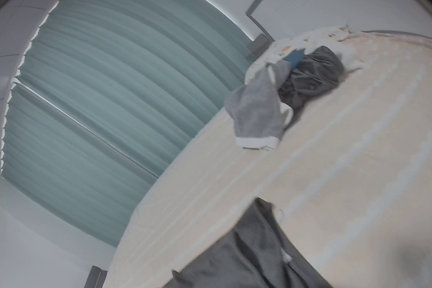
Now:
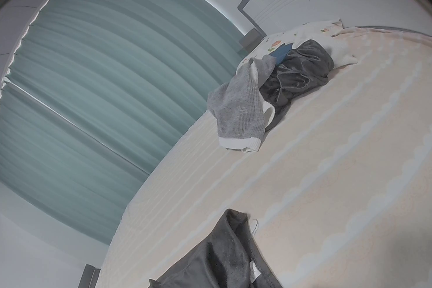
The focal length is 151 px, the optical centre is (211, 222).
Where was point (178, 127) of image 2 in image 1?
[187, 130]
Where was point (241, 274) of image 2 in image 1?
[274, 255]
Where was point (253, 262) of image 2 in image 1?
[282, 246]
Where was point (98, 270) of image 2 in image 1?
[104, 271]
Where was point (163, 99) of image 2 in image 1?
[173, 102]
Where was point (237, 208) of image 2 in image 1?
[263, 198]
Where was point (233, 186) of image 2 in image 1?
[255, 181]
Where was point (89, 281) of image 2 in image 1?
[95, 282]
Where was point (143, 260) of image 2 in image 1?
[158, 256]
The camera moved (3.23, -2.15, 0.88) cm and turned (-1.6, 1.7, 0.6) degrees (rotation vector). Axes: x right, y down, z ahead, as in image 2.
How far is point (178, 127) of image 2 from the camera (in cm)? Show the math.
In image 1: (187, 130)
Lens distortion: too large to triangulate
Depth by eye: about 133.8 cm
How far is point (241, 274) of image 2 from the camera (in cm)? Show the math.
In image 1: (274, 255)
Lens distortion: small
Without the rotation = (274, 255) rotated by (1.6, -1.7, -0.6) degrees = (269, 250)
Parallax in x = 269 - 241 = 28 px
Pixels from centre = 269 - 211 = 58 px
Depth = (focal length * move right - pixels from centre * move ahead) / parallax = (151 * 3.23 - 58 * 0.88) / 28 = (487.73 - 51.04) / 28 = 436.69 / 28 = 15.6 cm
